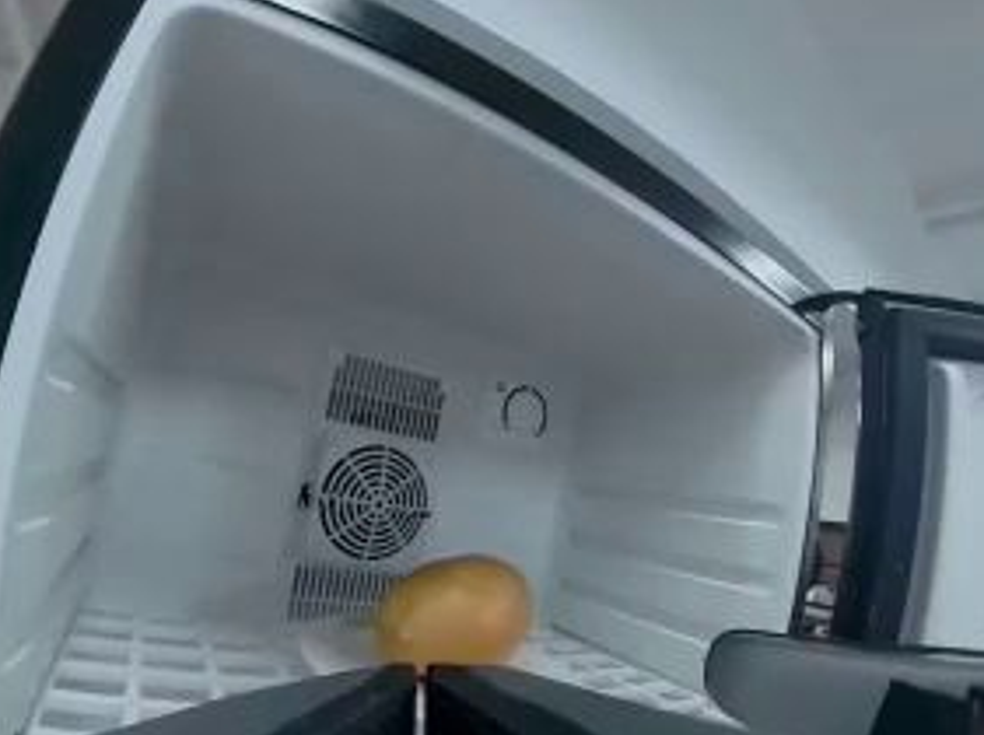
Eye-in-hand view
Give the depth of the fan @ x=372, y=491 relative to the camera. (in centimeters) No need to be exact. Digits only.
37
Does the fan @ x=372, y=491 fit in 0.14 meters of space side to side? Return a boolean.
true
